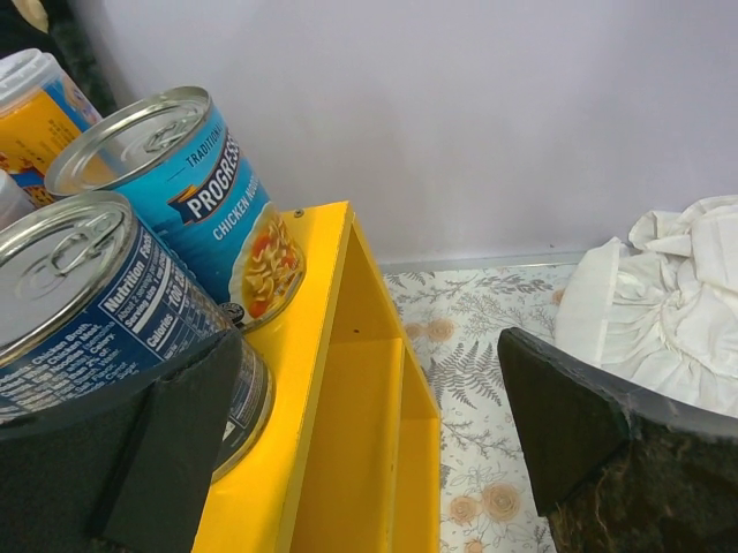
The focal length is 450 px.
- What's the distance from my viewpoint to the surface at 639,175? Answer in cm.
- About 56.9 centimeters.
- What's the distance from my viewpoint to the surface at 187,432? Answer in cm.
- About 10.7 centimeters.
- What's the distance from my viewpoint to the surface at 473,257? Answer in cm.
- About 71.8 centimeters.
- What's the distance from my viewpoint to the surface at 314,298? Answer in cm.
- About 26.3 centimeters.
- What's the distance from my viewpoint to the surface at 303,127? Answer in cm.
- About 59.9 centimeters.
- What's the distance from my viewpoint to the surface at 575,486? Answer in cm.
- About 9.5 centimeters.
